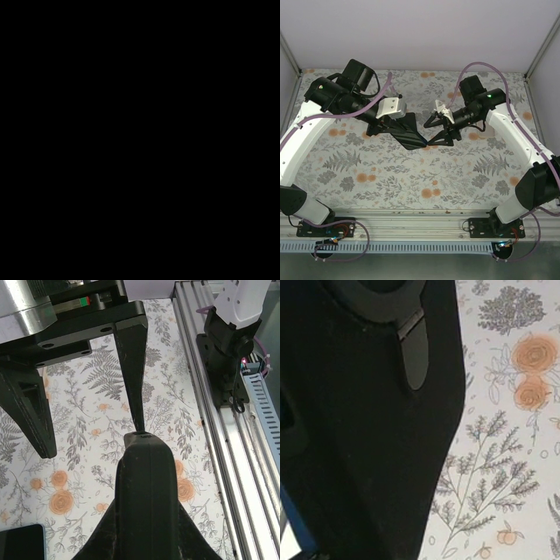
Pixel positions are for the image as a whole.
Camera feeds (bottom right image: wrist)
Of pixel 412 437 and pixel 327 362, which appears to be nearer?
pixel 327 362

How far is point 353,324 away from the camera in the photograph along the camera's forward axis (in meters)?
0.091

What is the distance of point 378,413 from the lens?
0.098m

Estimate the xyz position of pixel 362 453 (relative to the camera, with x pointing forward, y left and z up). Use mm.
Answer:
(91, 10, -6)

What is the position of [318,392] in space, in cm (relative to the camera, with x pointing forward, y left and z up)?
(8.1, 1.5, 0.4)

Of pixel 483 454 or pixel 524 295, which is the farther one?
pixel 524 295

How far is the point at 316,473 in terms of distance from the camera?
86 mm

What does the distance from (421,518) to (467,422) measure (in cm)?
30.7

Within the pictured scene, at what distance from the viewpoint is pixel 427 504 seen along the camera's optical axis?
4.56 inches

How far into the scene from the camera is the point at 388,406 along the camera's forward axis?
10.2cm

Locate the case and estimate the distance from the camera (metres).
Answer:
(331, 308), 0.085 metres

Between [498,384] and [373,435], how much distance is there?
1.109ft

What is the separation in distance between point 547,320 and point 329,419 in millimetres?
390

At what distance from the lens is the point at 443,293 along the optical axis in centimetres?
13.2

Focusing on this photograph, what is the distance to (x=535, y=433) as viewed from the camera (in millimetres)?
389

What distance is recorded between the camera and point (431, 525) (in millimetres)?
382
